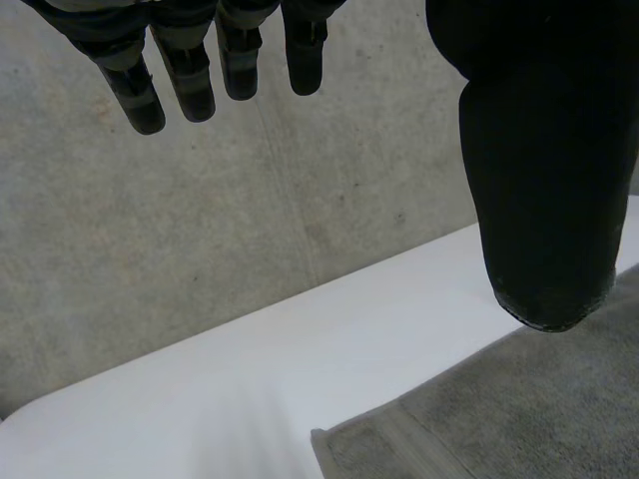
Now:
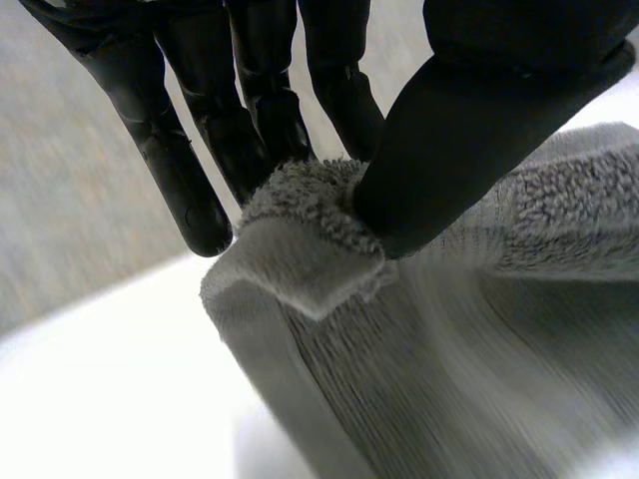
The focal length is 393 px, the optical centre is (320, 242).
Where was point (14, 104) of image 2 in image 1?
[75, 201]
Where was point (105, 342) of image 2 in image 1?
[140, 426]
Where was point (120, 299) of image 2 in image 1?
[145, 377]
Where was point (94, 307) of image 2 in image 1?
[119, 382]
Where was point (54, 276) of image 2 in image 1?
[83, 349]
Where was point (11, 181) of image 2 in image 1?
[60, 264]
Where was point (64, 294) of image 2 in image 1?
[90, 365]
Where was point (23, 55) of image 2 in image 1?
[89, 162]
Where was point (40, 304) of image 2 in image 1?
[67, 374]
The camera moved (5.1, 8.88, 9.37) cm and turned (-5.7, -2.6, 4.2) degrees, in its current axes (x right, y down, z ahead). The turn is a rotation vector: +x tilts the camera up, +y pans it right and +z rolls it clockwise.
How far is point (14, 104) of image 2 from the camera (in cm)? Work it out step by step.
Match in image 1: (75, 201)
Lens distortion: small
Corrected for the turn = (75, 201) rotated by (5.7, 2.6, -4.2) degrees = (92, 180)
Disparity in x = 92 - 14 = 78 px
Pixels from centre = 92 - 320 = -228 px
Depth = (focal length · move right - pixels from centre · move ahead) / disparity = (393 · 5.1 - (-228) · 9.37) / 78 = (2004.3 - (-2136.36)) / 78 = 4140.66 / 78 = 53.1 cm
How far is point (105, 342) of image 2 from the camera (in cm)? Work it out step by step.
Match in image 1: (140, 426)
Lens distortion: small
Corrected for the turn = (140, 426) rotated by (5.7, 2.6, -4.2) degrees = (180, 389)
Disparity in x = 180 - 105 = 75 px
Pixels from centre = 180 - 320 = -140 px
Depth = (focal length · move right - pixels from centre · move ahead) / disparity = (393 · 5.1 - (-140) · 9.37) / 75 = (2004.3 - (-1311.8)) / 75 = 3316.1 / 75 = 44.2 cm
